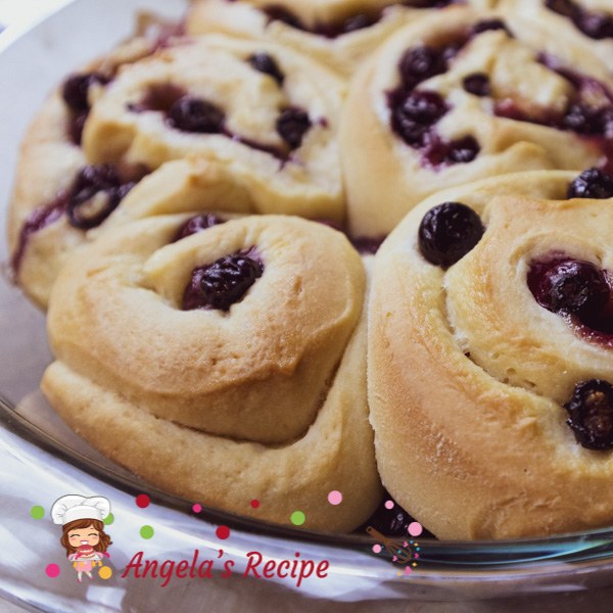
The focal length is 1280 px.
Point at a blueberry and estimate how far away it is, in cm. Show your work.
Pixel: (222, 281)
Opposite edges: (182, 304), (261, 262)
Size in pixels = √((261 - 182)² + (304 - 262)²) = 89 px
Real size ≈ 1.8 cm
Depth = focal length · real size / size in pixels = 1280 · 1.8 / 89 = 25.9 cm
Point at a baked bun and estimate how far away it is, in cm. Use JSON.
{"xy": [573, 355], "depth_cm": 23.8}
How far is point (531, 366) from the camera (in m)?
0.238
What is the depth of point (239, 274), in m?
0.260
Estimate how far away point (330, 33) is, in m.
0.335
